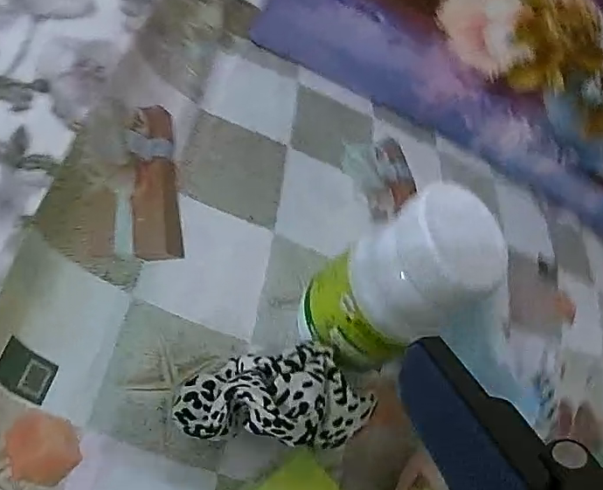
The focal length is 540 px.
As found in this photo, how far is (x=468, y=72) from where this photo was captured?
1.282ft

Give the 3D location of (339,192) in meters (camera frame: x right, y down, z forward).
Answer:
(0.025, -0.033, 0.343)

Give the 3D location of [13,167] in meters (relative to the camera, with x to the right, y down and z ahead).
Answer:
(-0.146, -0.038, 0.243)

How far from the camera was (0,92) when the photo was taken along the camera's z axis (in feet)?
0.848

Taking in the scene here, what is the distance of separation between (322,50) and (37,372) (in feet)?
0.978

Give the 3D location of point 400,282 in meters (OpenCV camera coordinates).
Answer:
(0.041, 0.016, 0.217)

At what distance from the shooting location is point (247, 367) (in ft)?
0.717

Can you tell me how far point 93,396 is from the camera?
0.209 m

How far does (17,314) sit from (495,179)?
38.2 cm

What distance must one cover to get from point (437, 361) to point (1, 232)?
0.209 m

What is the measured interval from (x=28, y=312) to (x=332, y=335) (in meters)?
0.137

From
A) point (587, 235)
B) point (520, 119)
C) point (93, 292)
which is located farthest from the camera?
point (587, 235)

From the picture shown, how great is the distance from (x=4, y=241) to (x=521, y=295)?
1.137ft

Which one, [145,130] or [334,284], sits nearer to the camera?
[334,284]

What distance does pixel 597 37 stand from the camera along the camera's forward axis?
0.364m

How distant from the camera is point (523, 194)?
0.450m

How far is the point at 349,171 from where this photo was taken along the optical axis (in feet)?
1.171

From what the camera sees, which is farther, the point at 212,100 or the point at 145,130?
the point at 212,100

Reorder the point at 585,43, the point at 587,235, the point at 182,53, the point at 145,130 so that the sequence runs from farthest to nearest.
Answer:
1. the point at 587,235
2. the point at 585,43
3. the point at 182,53
4. the point at 145,130

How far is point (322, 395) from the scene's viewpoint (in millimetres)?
210

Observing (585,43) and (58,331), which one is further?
(585,43)

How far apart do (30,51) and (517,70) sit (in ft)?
1.174

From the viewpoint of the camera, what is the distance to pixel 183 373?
9.35 inches
